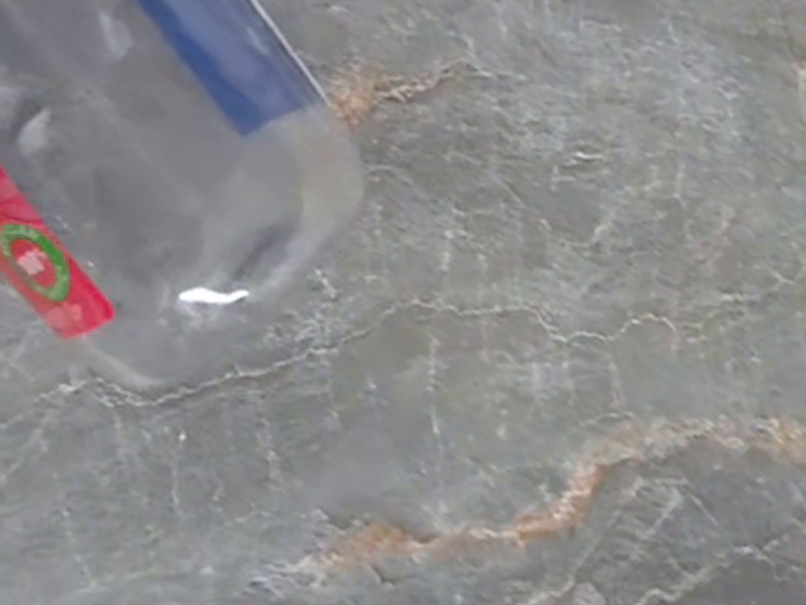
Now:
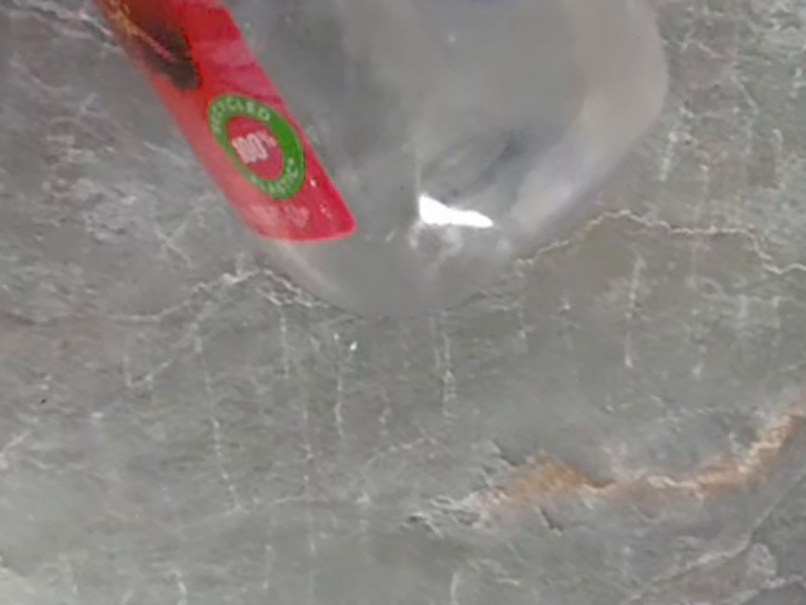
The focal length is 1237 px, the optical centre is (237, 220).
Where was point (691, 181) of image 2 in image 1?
[472, 270]
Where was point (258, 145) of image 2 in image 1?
[35, 260]
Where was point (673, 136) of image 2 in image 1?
[448, 232]
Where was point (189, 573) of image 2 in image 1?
out of view
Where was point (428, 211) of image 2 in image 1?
[182, 296]
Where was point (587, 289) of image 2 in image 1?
[389, 370]
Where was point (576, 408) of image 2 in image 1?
[393, 474]
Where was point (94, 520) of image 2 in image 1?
out of view
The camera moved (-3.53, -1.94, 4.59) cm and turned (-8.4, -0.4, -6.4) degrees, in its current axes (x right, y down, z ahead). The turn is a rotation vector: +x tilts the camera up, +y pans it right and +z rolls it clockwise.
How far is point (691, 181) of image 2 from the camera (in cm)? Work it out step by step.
Same point in image 1: (472, 270)
Lens distortion: small
Corrected for the turn = (472, 270) rotated by (8.4, 0.4, 6.4) degrees = (485, 115)
Disparity in x = 485 - 691 = -206 px
Pixels from centre = 485 - 237 = 248 px
Depth = (focal length * move right - pixels from centre * move ahead) / disparity = (1237 * (-3.53) - 248 * 4.59) / (-206) = (-4366.61 - 1138.32) / (-206) = -5504.93 / (-206) = 26.7 cm
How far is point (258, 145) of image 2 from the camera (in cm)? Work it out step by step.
Same point in image 1: (35, 260)
Lens distortion: small
Corrected for the turn = (35, 260) rotated by (8.4, 0.4, 6.4) degrees = (49, 56)
Disparity in x = 49 - 258 = -209 px
Pixels from centre = 49 - 237 = -188 px
Depth = (focal length * move right - pixels from centre * move ahead) / disparity = (1237 * (-3.53) - (-188) * 4.59) / (-209) = (-4366.61 - (-862.92)) / (-209) = -3503.69 / (-209) = 16.8 cm
